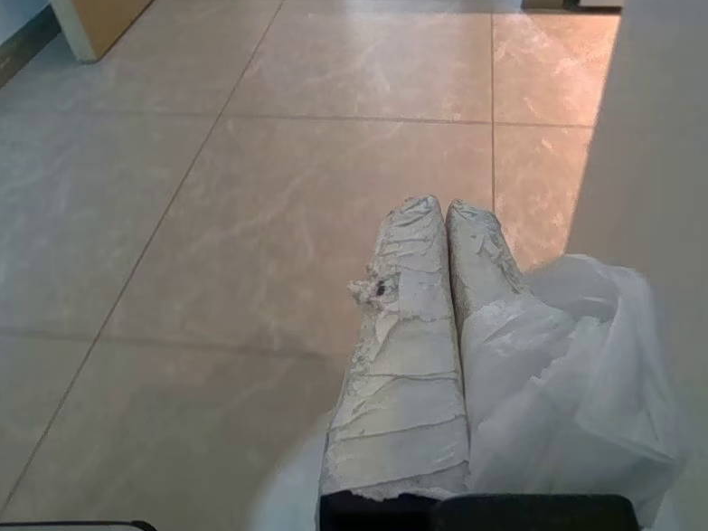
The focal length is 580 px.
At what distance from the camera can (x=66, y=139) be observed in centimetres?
134.5

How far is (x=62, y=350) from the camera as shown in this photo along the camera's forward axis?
94.7 cm

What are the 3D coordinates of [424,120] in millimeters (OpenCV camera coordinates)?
(155, -323, 1291)

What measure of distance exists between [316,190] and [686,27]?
0.863 metres

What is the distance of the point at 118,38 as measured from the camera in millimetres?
1657

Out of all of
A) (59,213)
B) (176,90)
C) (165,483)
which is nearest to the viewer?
(165,483)

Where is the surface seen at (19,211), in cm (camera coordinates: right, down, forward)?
(-65.9, -10.8, 118.6)

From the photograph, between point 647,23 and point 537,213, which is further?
point 537,213

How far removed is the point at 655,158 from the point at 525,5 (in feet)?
4.713

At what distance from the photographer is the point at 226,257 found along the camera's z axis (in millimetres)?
1054

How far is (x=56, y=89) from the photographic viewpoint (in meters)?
1.501

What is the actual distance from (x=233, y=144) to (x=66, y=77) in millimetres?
584

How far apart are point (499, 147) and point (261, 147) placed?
50.6 cm

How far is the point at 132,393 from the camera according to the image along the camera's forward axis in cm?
88.1

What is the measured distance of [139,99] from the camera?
4.721 ft

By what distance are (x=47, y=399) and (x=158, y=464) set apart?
0.218 metres

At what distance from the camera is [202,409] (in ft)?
2.800

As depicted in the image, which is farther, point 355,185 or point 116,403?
point 355,185

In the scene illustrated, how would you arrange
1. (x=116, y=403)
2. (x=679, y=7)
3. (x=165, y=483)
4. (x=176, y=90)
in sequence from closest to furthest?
(x=679, y=7), (x=165, y=483), (x=116, y=403), (x=176, y=90)

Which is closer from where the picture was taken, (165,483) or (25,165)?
(165,483)

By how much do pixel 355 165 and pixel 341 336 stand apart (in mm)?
423

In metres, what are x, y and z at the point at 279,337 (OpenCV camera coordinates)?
(-0.116, 0.112, 0.926)

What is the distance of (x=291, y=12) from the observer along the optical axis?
1.706 metres
